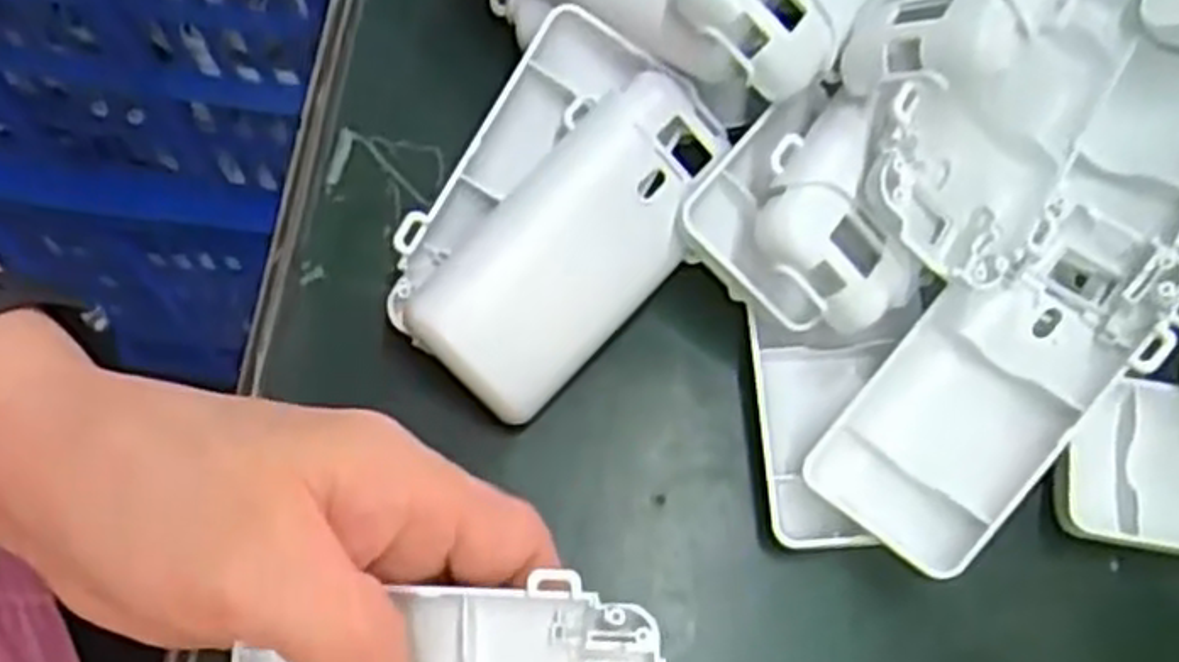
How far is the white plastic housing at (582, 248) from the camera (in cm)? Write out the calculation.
Opposite edges: (704, 113), (454, 377)
Real span ≈ 9.5 cm
Apparent span = √((704 − 454)² + (377 − 113)²) = 364 px
Focal length ≈ 1130 px
Distance from the camera = focal length × real span ÷ apparent span = 1130 × 9.5 ÷ 364 = 29.5 cm
